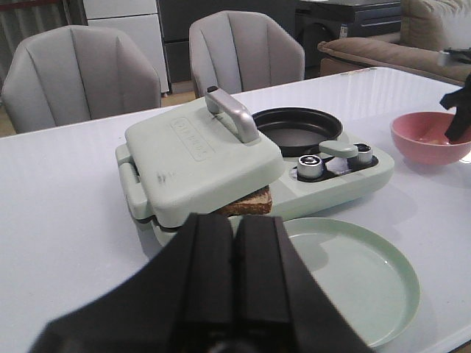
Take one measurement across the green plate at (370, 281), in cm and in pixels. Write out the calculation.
Real span: about 15.7 cm
Edges: (322, 218), (405, 327)
Span in the image = sqrt((405 - 322)^2 + (327 - 218)^2) = 137 px
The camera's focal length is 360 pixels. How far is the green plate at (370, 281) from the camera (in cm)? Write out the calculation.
Depth = focal length * real span / span in the image = 360 * 15.7 / 137 = 41.3 cm
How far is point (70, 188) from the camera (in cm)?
61.4
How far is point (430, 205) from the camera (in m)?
0.519
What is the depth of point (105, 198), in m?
0.578
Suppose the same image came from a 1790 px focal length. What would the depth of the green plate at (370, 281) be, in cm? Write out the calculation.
Depth = focal length * real span / span in the image = 1790 * 15.7 / 137 = 205.1 cm
